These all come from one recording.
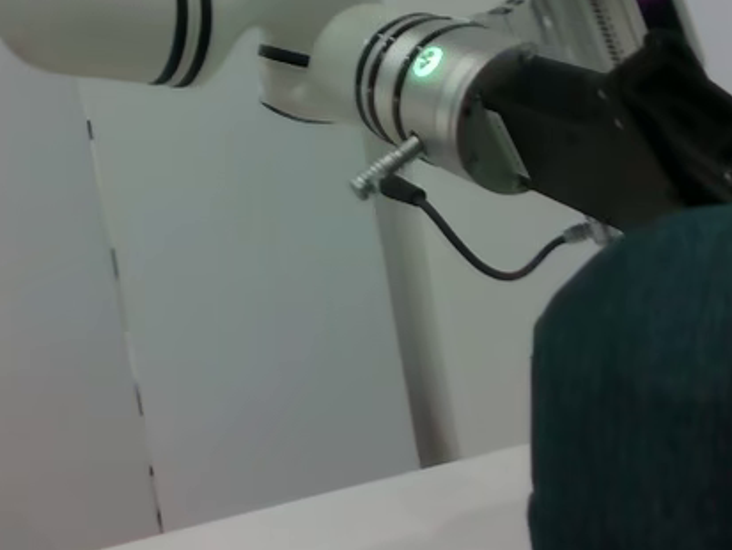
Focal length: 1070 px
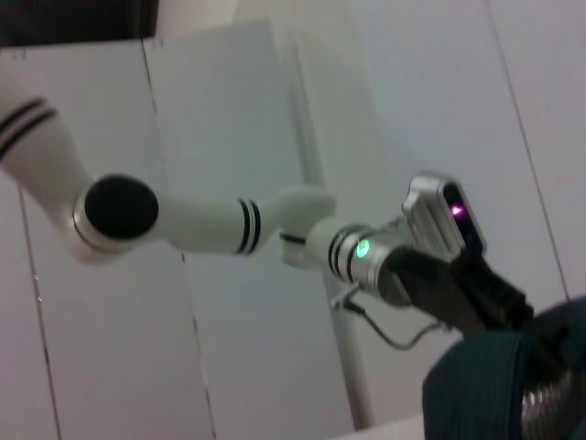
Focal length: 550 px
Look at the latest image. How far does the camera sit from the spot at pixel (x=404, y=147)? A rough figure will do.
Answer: Approximately 1.1 m
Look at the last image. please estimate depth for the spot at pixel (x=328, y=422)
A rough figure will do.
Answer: Approximately 1.5 m
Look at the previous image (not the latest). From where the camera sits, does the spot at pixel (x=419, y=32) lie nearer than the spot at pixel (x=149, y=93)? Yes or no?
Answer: Yes
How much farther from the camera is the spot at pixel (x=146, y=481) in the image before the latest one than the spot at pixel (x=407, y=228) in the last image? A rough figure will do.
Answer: 1.0 m
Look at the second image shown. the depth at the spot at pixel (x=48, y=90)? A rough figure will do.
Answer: Approximately 1.5 m
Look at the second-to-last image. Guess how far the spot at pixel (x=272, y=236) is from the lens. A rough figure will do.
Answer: Approximately 1.4 m
